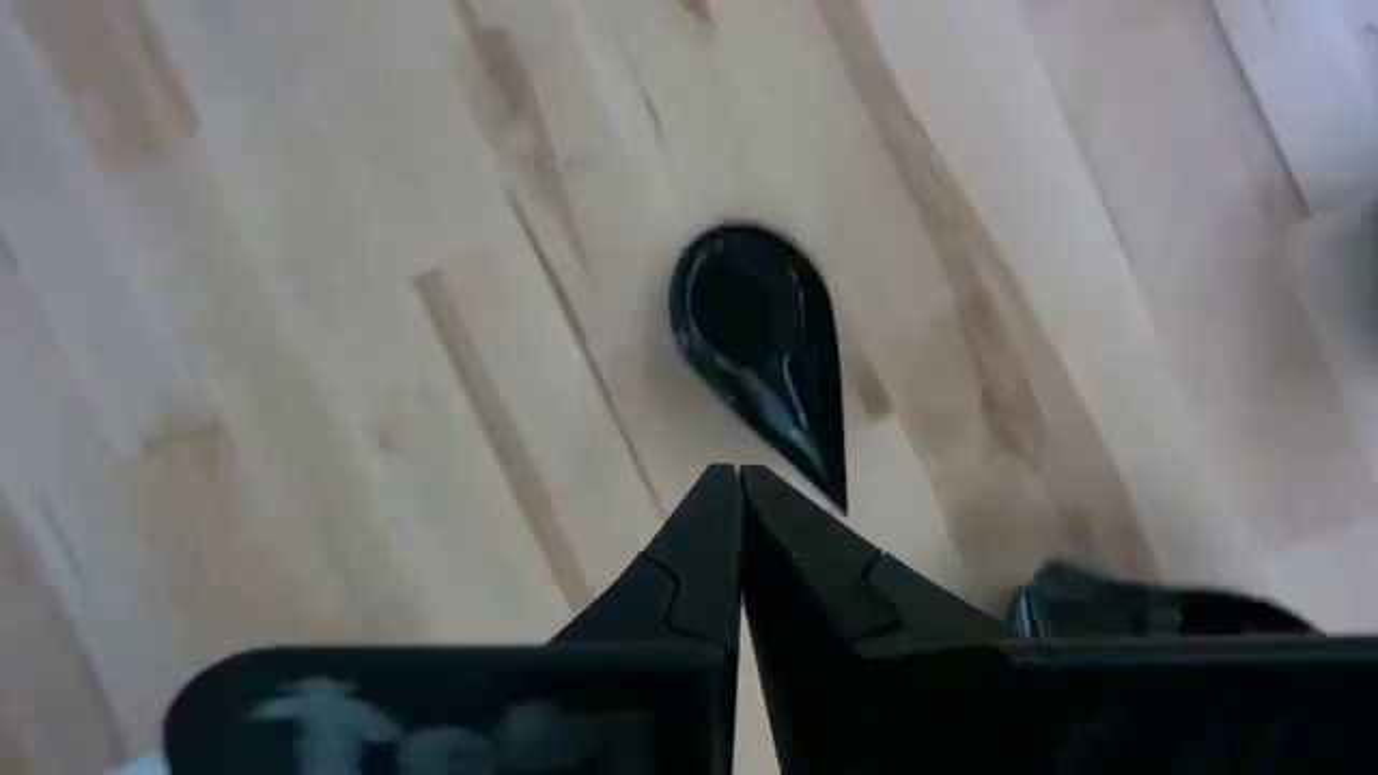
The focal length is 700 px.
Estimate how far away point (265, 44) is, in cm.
24.2
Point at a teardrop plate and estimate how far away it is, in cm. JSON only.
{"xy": [758, 341], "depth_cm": 23.0}
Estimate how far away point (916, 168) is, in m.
0.229
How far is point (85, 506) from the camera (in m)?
0.259
